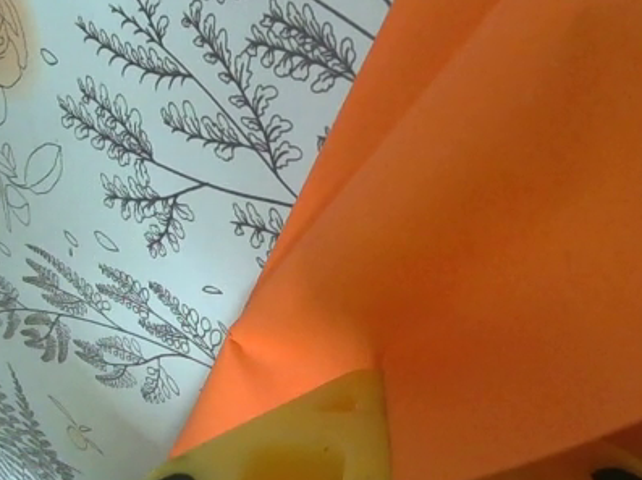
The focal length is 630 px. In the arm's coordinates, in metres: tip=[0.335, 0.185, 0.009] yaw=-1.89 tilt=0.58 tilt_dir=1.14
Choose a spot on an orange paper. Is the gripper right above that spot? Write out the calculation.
Orange paper: at (594, 214)
Where the gripper would land: (394, 396)
Gap right in the picture ≈ 0.027 m
Gap up in the picture ≈ 0.039 m
Picture right, in the arm's axes = (cos(yaw), sin(yaw)) = (cos(-1.89), sin(-1.89)) = (-0.314, -0.949)
Picture up, in the arm's axes = (-sin(yaw), cos(yaw)) = (0.949, -0.314)
Move = gap right * picture right + gap up * picture up = 0.027 * (-0.314, -0.949) + 0.039 * (0.949, -0.314) = (0.029, -0.038) m
Goal = tip + move = (0.335, 0.185) + (0.029, -0.038) = (0.364, 0.147) m
Distance to move = sqrt(0.029^2 + (-0.038)^2) = 0.048 m
Lined up (within 0.02 m)? 0.048 >= 0.02, so no
